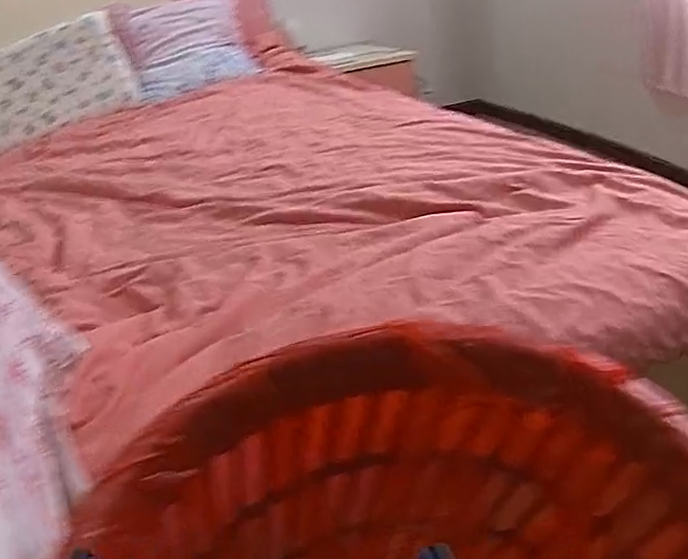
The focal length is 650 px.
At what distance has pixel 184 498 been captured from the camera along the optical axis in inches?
10.80

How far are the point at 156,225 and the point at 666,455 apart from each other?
1.04 meters

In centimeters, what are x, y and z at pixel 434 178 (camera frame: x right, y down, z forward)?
(16.7, -18.8, 118.5)

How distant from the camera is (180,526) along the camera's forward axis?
0.895 ft

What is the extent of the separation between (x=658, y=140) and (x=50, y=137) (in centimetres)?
223.2

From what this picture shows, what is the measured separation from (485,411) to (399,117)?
1341 millimetres

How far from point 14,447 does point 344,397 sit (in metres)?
0.17

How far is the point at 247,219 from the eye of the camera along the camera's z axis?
1116mm

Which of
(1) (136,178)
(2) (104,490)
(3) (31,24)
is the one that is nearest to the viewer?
(2) (104,490)

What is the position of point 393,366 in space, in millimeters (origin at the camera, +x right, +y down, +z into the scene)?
(24, 41, 311)

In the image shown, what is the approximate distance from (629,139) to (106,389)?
2.45 m

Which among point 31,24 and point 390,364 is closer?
point 390,364

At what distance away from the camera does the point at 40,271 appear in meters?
0.99

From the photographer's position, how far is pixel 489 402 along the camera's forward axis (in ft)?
1.01

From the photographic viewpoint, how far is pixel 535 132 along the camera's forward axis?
115.22 inches

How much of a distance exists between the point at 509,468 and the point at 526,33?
283.8cm

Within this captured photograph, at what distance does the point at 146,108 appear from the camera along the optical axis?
6.516ft

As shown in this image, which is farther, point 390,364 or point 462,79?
point 462,79

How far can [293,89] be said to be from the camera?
6.382 ft

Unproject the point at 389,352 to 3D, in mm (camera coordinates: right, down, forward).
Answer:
(22, 35, 309)

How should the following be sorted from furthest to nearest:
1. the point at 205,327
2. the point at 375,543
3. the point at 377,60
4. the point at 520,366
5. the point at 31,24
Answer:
the point at 377,60, the point at 31,24, the point at 205,327, the point at 375,543, the point at 520,366

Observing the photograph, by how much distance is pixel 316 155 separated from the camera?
4.517 ft

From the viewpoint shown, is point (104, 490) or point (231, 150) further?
point (231, 150)
